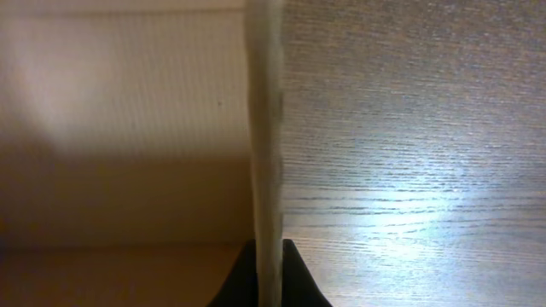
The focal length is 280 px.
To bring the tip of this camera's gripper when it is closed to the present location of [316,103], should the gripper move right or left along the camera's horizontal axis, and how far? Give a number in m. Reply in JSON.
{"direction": "right", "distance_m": 0.023}

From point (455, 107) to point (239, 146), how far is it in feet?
0.385

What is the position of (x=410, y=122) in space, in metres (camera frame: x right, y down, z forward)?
(0.074, -0.017, 0.149)

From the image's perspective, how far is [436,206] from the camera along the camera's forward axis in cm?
17.4

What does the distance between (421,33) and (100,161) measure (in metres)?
0.174

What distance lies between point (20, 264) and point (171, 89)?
0.491ft

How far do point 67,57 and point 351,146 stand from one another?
147 millimetres

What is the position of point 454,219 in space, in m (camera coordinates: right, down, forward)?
(0.118, 0.042, 0.179)

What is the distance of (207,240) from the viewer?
0.568 feet

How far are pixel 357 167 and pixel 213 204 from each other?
86 mm

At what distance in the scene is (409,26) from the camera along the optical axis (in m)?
0.129

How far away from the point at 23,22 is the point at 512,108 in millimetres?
242

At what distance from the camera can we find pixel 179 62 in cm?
12.6

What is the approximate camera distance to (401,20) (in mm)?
128

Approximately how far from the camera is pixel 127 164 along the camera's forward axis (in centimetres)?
14.6

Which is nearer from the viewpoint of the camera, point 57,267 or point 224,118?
point 224,118

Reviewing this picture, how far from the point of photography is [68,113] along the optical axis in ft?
0.447

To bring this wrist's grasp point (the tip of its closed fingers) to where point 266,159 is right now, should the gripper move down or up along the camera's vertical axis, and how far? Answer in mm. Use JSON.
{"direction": "up", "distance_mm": 31}

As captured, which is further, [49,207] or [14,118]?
[49,207]

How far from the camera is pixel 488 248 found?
0.629 feet

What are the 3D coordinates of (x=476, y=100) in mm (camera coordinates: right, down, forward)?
(108, -29, 145)

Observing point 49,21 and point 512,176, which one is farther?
point 512,176

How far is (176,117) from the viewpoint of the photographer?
0.136 m

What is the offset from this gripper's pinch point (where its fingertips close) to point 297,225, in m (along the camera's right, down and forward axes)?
(0.016, 0.011, 0.080)

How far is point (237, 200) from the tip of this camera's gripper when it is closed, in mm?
67
